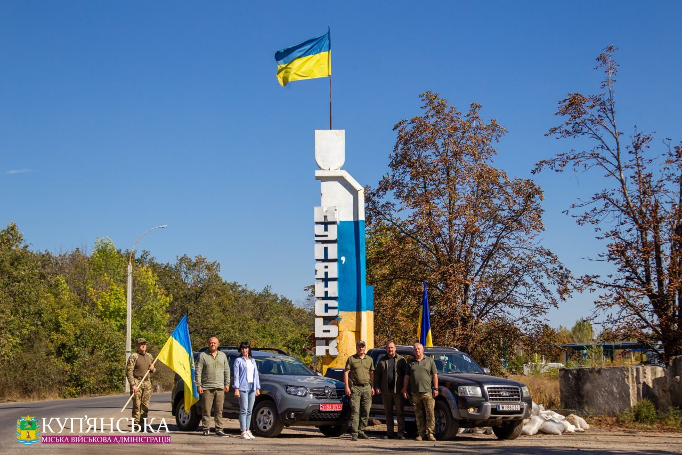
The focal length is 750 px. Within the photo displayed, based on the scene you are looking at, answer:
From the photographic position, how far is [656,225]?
57.4ft

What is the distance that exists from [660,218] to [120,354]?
34.1 m

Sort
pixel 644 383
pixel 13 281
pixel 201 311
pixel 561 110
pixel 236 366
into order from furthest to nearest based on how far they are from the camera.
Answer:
pixel 201 311 → pixel 13 281 → pixel 561 110 → pixel 644 383 → pixel 236 366

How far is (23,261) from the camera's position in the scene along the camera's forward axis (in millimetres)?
40812

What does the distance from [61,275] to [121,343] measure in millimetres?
14944

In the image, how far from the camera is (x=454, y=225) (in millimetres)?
23391

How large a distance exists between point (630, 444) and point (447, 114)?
46.5 feet

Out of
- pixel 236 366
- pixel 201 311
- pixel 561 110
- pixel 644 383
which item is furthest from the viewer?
pixel 201 311

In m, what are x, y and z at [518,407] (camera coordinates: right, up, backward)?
(3.25, -3.30, -13.70)

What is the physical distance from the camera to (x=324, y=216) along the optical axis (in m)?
21.2

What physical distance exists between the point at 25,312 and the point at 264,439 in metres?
32.0

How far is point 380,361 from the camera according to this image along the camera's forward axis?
14859 mm

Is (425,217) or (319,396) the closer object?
(319,396)

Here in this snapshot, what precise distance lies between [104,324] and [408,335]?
27544 millimetres

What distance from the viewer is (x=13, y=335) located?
4025cm

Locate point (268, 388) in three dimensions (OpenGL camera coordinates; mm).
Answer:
(-1343, -2971, -13781)

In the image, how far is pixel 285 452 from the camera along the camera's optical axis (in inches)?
440

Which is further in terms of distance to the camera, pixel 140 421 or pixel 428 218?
pixel 428 218

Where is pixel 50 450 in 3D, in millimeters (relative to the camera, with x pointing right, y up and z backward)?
(-4393, -3366, -11281)

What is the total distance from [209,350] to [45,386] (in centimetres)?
2863

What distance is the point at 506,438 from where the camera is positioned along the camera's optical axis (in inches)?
552

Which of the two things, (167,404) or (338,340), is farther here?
(167,404)

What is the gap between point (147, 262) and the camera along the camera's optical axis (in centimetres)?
7669
